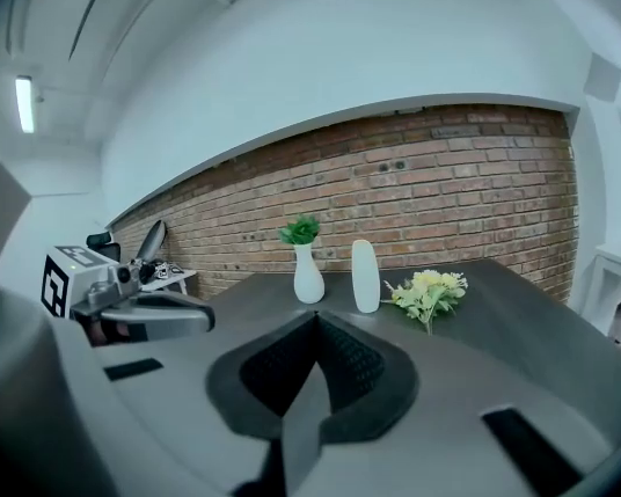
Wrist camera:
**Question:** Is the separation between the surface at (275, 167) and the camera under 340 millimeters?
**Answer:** no

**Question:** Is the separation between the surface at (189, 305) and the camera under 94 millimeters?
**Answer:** no

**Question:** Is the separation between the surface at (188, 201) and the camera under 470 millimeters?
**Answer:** no

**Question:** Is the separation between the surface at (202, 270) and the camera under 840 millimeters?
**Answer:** no

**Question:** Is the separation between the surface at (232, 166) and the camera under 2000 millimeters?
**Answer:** yes

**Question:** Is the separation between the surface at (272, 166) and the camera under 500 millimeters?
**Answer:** no

